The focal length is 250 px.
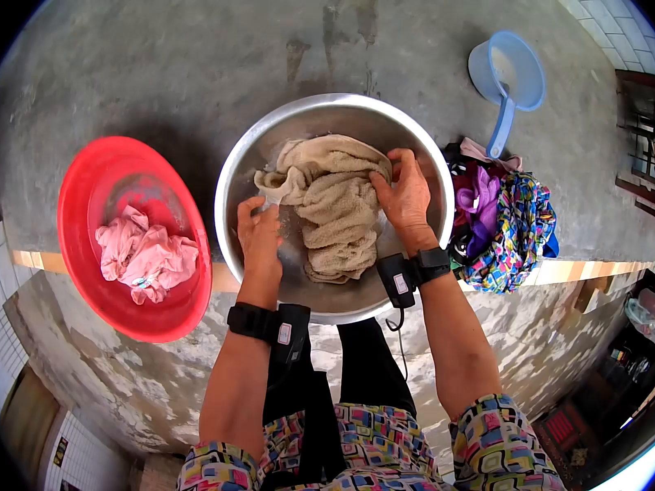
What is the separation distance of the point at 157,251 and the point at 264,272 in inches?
9.32

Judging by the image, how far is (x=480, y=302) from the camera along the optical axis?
45.19 inches

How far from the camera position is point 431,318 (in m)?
0.29

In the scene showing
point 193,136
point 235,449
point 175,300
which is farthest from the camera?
point 175,300

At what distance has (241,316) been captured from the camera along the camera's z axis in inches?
10.40

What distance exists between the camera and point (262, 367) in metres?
0.26

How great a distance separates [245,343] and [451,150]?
1.484 ft

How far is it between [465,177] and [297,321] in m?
0.35

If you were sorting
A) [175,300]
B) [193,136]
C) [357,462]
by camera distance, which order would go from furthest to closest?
1. [175,300]
2. [193,136]
3. [357,462]

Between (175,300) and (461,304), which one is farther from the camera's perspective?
(175,300)

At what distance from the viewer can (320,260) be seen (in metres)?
0.41

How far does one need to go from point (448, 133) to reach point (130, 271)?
625mm

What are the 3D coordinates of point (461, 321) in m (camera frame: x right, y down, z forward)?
(0.160, 0.091, 0.260)

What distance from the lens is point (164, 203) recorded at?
375 millimetres

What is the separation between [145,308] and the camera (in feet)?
1.32

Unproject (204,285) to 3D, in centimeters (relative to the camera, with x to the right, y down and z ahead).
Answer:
(-18.6, 5.8, 34.4)

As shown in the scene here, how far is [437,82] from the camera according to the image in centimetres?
35.7

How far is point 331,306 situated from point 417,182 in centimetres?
24.4

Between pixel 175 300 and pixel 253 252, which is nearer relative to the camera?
pixel 253 252

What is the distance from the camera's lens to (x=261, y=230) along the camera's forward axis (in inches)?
11.56

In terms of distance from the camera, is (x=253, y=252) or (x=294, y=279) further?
(x=294, y=279)

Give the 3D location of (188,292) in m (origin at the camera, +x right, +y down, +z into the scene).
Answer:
(-0.261, 0.086, 0.415)

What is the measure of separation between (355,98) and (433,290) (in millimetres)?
260
